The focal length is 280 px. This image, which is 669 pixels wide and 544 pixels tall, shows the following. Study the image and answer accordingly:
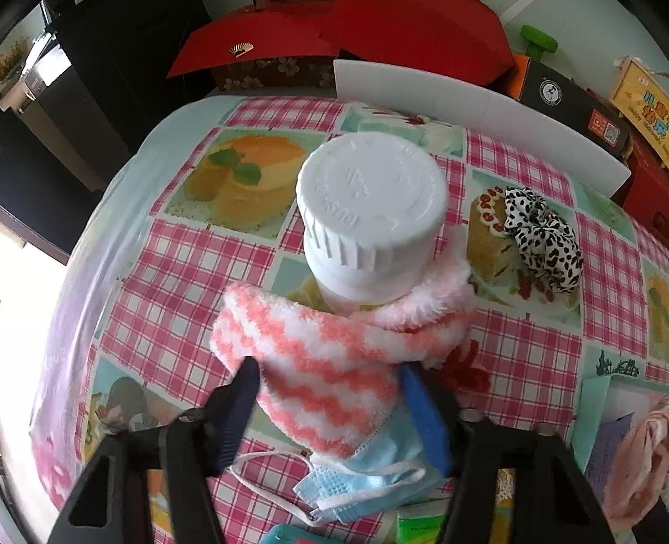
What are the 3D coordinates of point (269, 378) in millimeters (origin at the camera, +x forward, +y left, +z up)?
(113, 29, -47)

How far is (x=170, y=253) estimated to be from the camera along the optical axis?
0.625ft

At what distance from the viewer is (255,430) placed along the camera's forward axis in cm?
14.2

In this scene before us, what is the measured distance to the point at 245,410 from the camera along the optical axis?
0.289 ft

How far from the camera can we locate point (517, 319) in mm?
156

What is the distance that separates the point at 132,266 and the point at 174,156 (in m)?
0.129

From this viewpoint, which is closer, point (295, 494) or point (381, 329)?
point (381, 329)

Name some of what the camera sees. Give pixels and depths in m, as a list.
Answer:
- white-capped bottle (370, 215): 0.078 m
- worktop (187, 269): 0.184 m
- light blue face mask (370, 481): 0.104 m
- pink-and-white fuzzy sock (330, 355): 0.104 m

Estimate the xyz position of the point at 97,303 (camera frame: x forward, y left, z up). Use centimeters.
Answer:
(17.5, 20.9, -2.4)

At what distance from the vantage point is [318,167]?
86 mm

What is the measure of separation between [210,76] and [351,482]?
653 millimetres

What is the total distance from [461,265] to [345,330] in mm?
51

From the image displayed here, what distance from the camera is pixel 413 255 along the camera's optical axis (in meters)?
0.085

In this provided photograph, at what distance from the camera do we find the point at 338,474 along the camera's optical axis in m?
0.113

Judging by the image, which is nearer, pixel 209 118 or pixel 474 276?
pixel 474 276

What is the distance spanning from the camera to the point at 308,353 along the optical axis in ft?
0.347

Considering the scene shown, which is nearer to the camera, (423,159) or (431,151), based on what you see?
(423,159)

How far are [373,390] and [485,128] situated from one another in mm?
303
